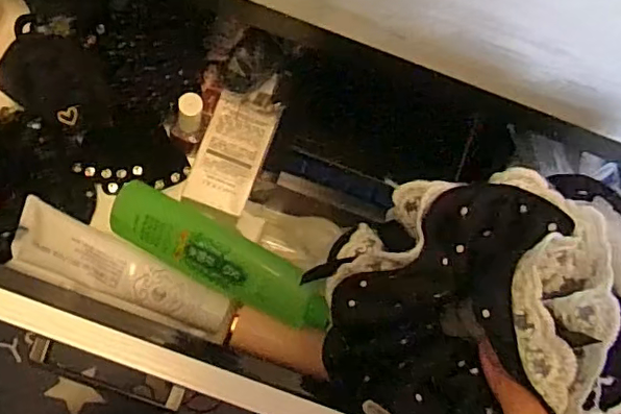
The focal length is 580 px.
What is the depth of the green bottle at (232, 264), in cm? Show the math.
Edges: (115, 198), (328, 317)
Physical size ≈ 18.2 cm
Size in pixels = √((328 − 115)² + (317 − 198)²) = 244 px
Depth = focal length × physical size / size in pixels = 580 × 18.2 / 244 = 43.3 cm
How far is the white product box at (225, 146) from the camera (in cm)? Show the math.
Edges: (248, 99), (204, 206)
Physical size ≈ 9.1 cm
Size in pixels = √((248 − 204)² + (206 − 99)²) = 116 px
Depth = focal length × physical size / size in pixels = 580 × 9.1 / 116 = 45.5 cm
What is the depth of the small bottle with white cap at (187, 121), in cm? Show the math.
Edges: (194, 92), (184, 141)
Physical size ≈ 3.8 cm
Size in pixels = √((194 − 184)² + (141 − 92)²) = 50 px
Depth = focal length × physical size / size in pixels = 580 × 3.8 / 50 = 44.1 cm
